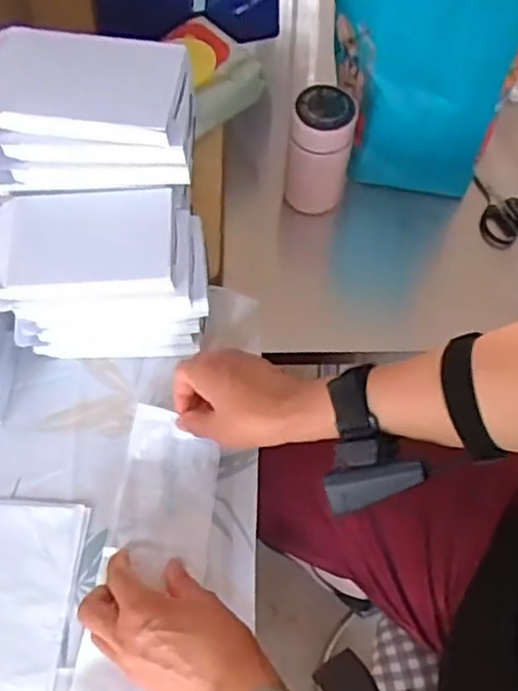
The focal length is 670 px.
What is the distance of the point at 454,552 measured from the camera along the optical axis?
52.7 cm

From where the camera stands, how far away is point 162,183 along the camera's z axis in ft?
1.817

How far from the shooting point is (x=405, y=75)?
2.201 feet

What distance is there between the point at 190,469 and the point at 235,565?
0.090 metres

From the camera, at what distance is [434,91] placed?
2.214 feet

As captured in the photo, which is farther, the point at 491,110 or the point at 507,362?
the point at 491,110

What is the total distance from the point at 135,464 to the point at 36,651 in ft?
0.539

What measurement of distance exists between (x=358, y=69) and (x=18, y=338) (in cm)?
42.9

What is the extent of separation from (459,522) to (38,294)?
37.6 cm

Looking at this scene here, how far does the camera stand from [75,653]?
505 millimetres

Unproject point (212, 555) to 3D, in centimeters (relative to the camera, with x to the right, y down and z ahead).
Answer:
(-3.8, 17.2, 53.9)

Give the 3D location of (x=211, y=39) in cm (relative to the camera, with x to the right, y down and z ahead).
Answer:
(-5.1, -32.3, 73.5)

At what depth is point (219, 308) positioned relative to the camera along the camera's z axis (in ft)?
2.150

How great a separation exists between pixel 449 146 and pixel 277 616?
726 mm

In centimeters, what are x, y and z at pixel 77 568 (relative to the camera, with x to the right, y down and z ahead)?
(-14.8, 18.1, 53.2)

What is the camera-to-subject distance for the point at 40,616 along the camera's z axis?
20.19 inches

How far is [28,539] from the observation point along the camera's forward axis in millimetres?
543

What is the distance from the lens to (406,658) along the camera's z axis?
566mm

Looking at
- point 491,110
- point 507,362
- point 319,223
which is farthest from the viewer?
point 319,223

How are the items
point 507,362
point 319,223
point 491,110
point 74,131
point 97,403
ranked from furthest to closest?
point 319,223
point 491,110
point 97,403
point 74,131
point 507,362

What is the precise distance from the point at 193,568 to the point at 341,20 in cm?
54.5

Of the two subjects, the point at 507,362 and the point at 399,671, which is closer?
the point at 507,362

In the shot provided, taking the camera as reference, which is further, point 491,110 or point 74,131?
point 491,110
